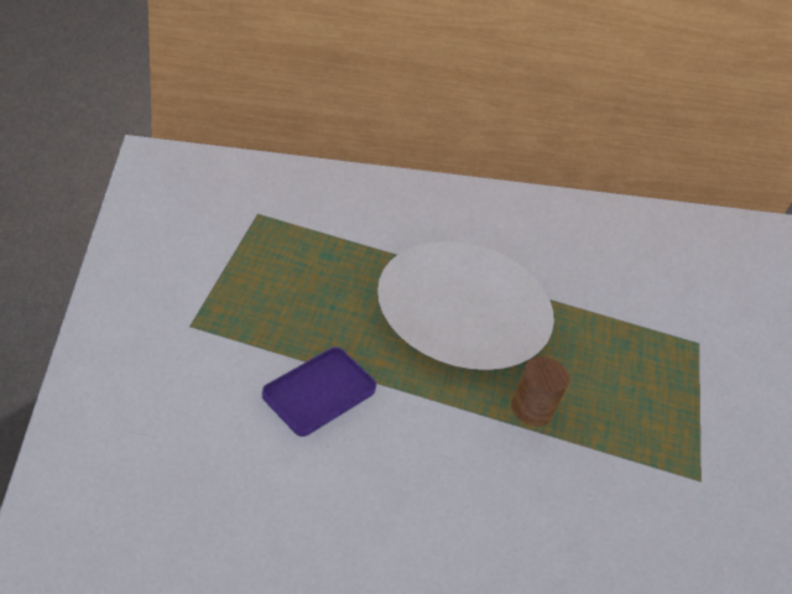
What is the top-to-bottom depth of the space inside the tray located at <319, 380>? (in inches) 0.3 inches
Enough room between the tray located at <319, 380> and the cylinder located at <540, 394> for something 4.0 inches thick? Yes
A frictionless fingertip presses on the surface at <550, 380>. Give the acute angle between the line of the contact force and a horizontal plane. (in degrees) 90 deg
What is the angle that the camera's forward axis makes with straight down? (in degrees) 46 deg
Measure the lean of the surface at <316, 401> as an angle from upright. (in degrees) 90 deg
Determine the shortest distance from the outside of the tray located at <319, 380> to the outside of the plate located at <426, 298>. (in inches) 2.2 inches
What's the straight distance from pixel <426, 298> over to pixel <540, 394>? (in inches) 7.8 inches
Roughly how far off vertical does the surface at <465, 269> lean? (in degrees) 68 deg
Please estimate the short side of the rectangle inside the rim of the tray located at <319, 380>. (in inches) 2.6 inches
